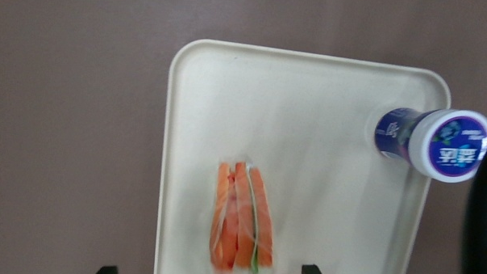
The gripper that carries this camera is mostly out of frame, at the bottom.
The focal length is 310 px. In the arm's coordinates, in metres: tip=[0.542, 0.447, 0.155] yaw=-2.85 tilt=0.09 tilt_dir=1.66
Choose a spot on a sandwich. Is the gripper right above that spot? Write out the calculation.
Sandwich: at (241, 229)
Spot straight below the gripper: (224, 193)
Offset right in the picture: about 0.015 m
Offset up in the picture: about -0.013 m
Picture right, in the arm's axes = (cos(yaw), sin(yaw)) = (cos(-2.85), sin(-2.85)) = (-0.958, -0.287)
Picture up, in the arm's axes = (-sin(yaw), cos(yaw)) = (0.287, -0.958)
Move = offset right * picture right + offset up * picture up = 0.015 * (-0.958, -0.287) + (-0.013) * (0.287, -0.958) = (-0.018, 0.008) m
Goal = tip + move = (0.542, 0.447) + (-0.018, 0.008) = (0.524, 0.455) m
Length of the move = sqrt((-0.018)^2 + 0.008^2) = 0.01970 m
Lined up (within 0.02 m)? 0.01970 < 0.02, so yes
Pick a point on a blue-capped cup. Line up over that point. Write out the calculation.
Blue-capped cup: at (439, 144)
Spot straight below the gripper: (224, 193)
Offset right in the picture: about 0.159 m
Offset up in the picture: about 0.046 m
Picture right, in the arm's axes = (cos(yaw), sin(yaw)) = (cos(-2.85), sin(-2.85)) = (-0.958, -0.287)
Picture up, in the arm's axes = (-sin(yaw), cos(yaw)) = (0.287, -0.958)
Move = offset right * picture right + offset up * picture up = 0.159 * (-0.958, -0.287) + 0.046 * (0.287, -0.958) = (-0.139, -0.090) m
Goal = tip + move = (0.542, 0.447) + (-0.139, -0.090) = (0.403, 0.357) m
Length of the move = sqrt((-0.139)^2 + (-0.090)^2) = 0.166 m
Lined up before moving (within 0.02 m)? 0.166 >= 0.02, so no
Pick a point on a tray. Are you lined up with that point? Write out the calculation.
Tray: at (309, 113)
Spot straight below the gripper: (224, 193)
Offset right in the picture: about 0.081 m
Offset up in the picture: about 0.064 m
Picture right, in the arm's axes = (cos(yaw), sin(yaw)) = (cos(-2.85), sin(-2.85)) = (-0.958, -0.287)
Picture up, in the arm's axes = (-sin(yaw), cos(yaw)) = (0.287, -0.958)
Move = offset right * picture right + offset up * picture up = 0.081 * (-0.958, -0.287) + 0.064 * (0.287, -0.958) = (-0.059, -0.085) m
Goal = tip + move = (0.542, 0.447) + (-0.059, -0.085) = (0.483, 0.362) m
Length of the move = sqrt((-0.059)^2 + (-0.085)^2) = 0.103 m
Lined up (within 0.02 m)? 0.103 >= 0.02, so no
